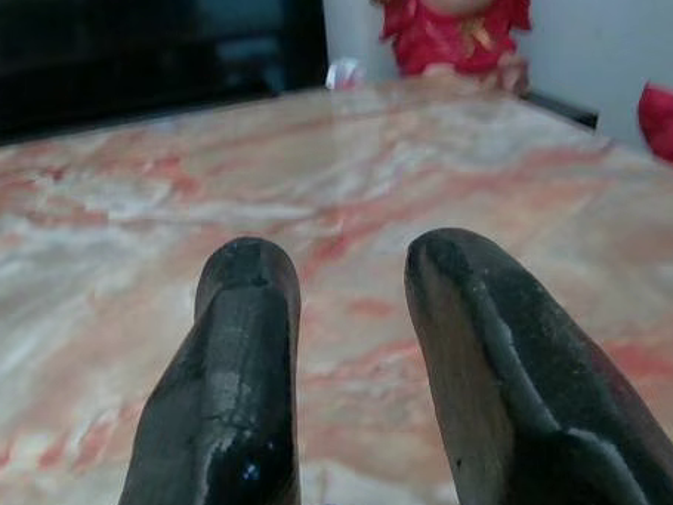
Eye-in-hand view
Is the spot at x=478, y=251 further back in the scene than the spot at x=46, y=199? Return a boolean. -> false
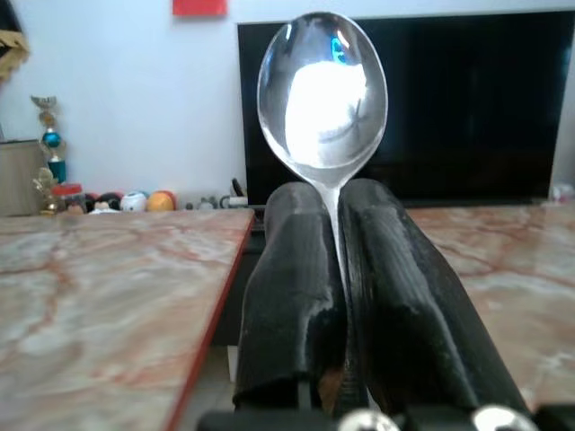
Is the spot at x=140, y=219 further back in the scene than the spot at x=49, y=138? Return a boolean. -> false
